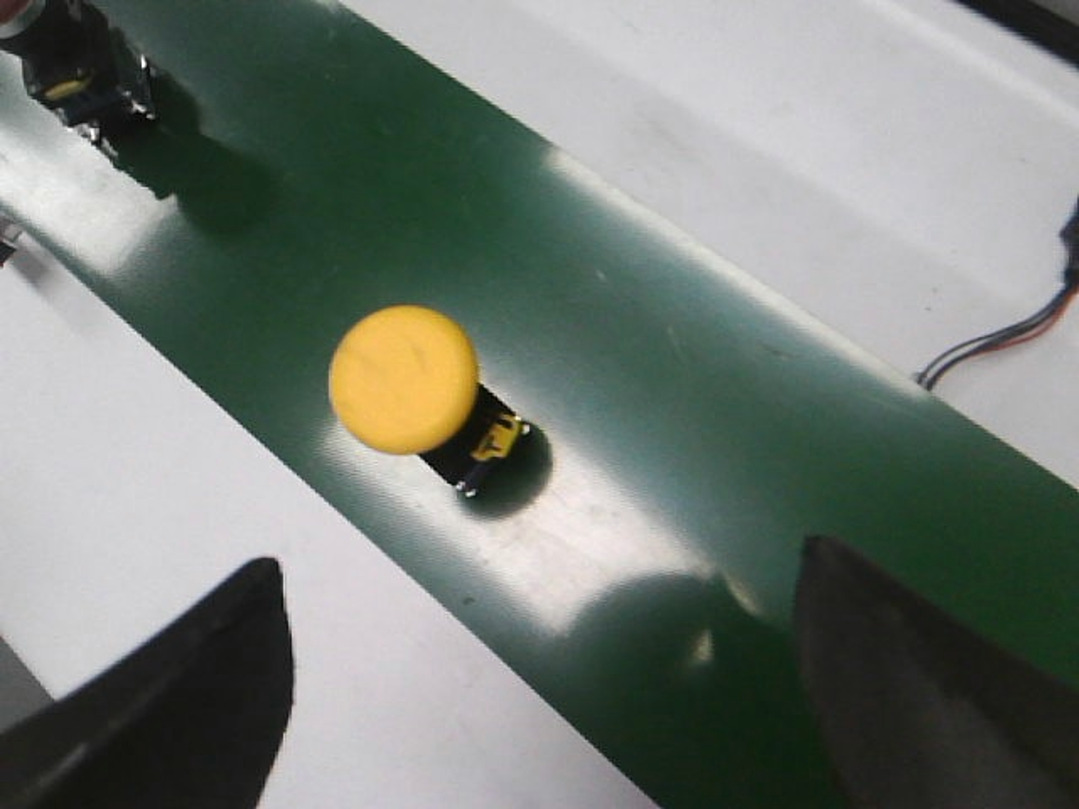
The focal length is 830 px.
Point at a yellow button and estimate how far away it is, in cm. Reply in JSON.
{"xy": [402, 369], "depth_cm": 16.4}
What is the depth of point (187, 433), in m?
0.368
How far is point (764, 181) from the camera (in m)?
0.355
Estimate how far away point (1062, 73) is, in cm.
34.9
